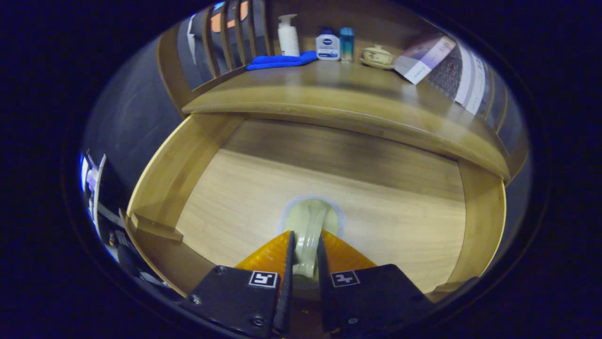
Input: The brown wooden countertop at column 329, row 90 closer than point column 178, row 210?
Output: Yes
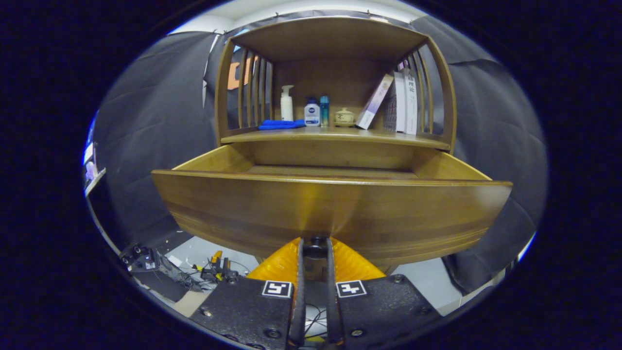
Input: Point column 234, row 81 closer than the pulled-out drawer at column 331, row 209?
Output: No
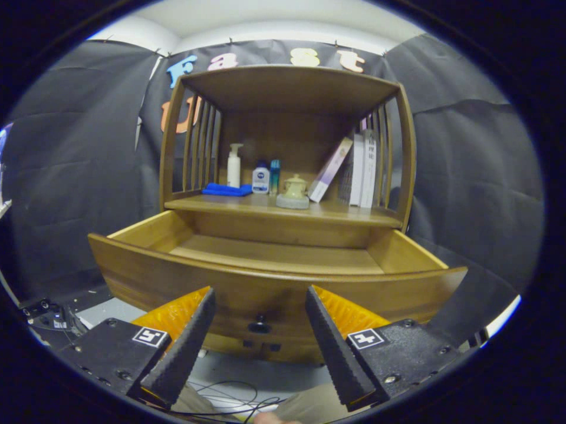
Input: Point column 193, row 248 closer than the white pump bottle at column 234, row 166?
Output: Yes
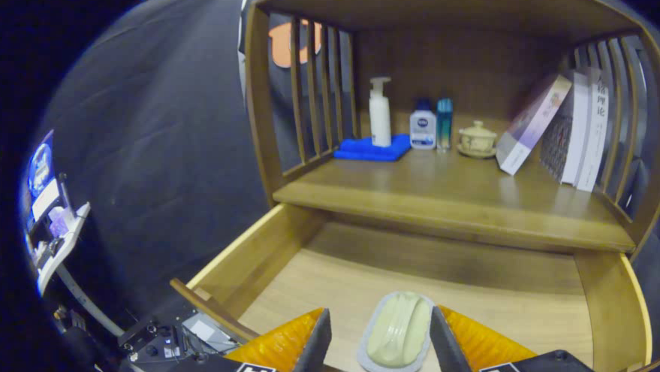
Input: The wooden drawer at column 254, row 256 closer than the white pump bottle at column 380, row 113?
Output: Yes
